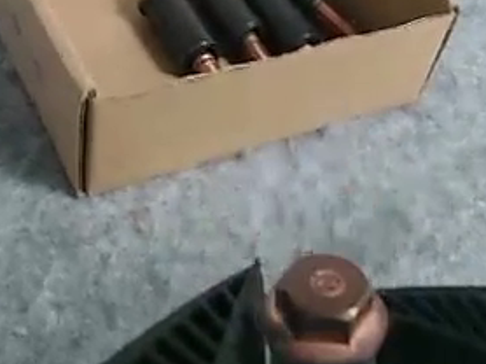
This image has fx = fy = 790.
Query: How far into the scene is the coppery hex-headed bolt at (x=322, y=296), counting from the camera?
Result: 120 mm
Query: Set the gripper width for the coppery hex-headed bolt at (x=322, y=296): how wide is it?
Result: 15 mm
